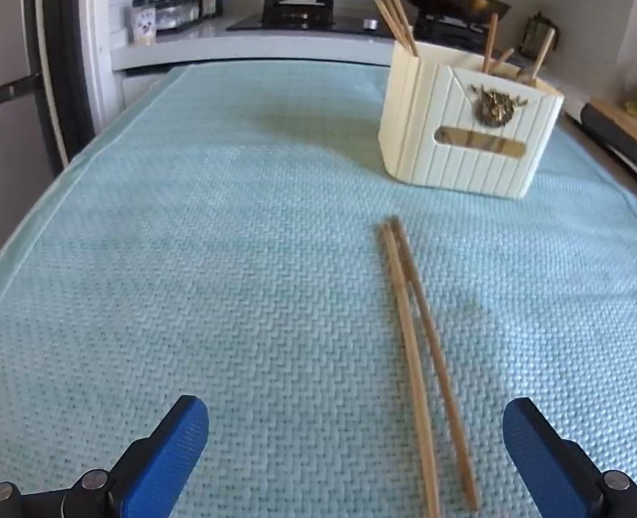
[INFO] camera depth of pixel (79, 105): 66.1 cm
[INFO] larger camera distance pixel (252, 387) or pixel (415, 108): pixel (415, 108)
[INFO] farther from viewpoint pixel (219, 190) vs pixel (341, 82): pixel (341, 82)
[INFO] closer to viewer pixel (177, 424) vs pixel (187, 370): pixel (177, 424)
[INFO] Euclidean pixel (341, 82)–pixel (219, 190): 39.0 cm
